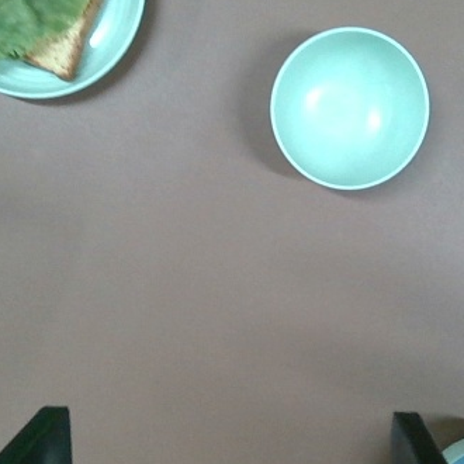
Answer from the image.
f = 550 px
1. From the jaws, how far left or right is the blue bowl located at (350, 101)? Round it.
right: 3in
2. What is the depth gap between the gripper fingertips and the blue bowl located at (350, 101), along the approach direction only? Round it.
14in
